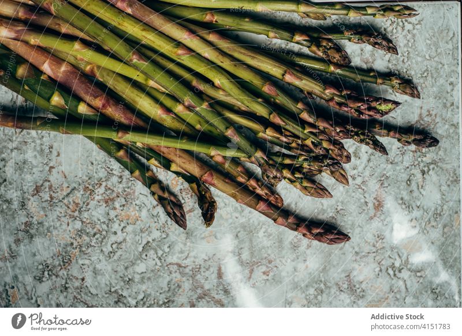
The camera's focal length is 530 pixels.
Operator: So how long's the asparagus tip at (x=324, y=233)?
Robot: 3.7 cm
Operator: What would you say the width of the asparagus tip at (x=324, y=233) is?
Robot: 1.3 cm
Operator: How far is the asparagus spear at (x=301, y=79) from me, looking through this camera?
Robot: 35.3 cm
